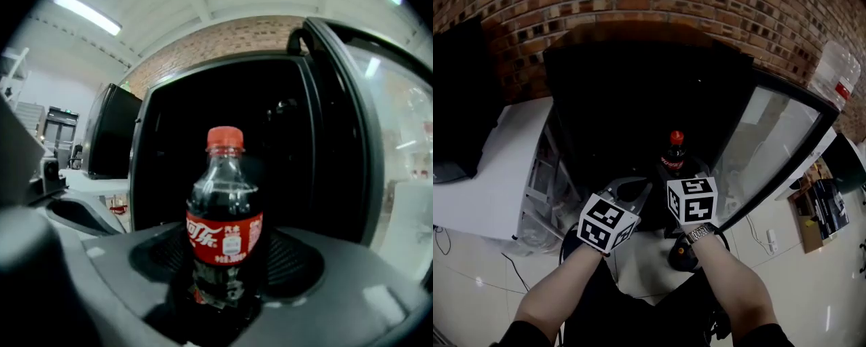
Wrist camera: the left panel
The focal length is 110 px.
The depth at the bottle @ (225,222) is 6.0 cm.
In this image, the depth of pixel (216,205) is roughly 6.2 cm.
In camera coordinates, pixel (225,147) has a depth of 7.6 cm.
Pixel (220,164) has a depth from the camera of 7.6 cm.
The nearer to the camera, of pixel (133,108) and pixel (206,179), is pixel (206,179).
